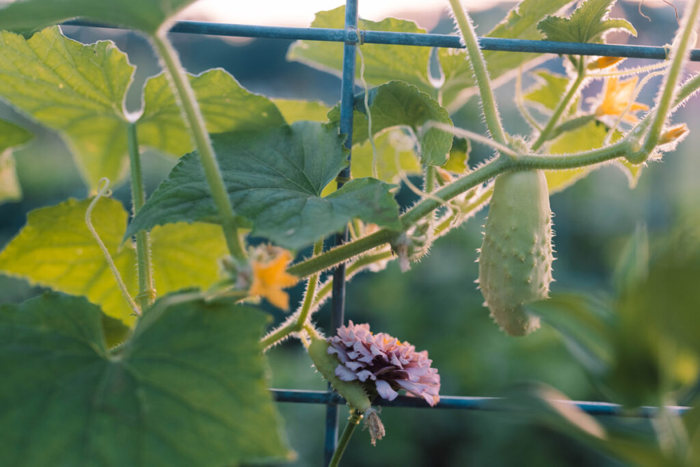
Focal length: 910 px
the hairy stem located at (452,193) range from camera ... 43.5 cm
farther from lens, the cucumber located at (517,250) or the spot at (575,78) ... The spot at (575,78)
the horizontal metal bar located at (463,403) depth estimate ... 46.4 cm
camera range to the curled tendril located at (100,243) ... 45.7 cm
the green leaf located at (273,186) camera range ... 44.3 cm
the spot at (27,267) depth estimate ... 53.1 cm
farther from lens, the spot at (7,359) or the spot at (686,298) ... The spot at (7,359)
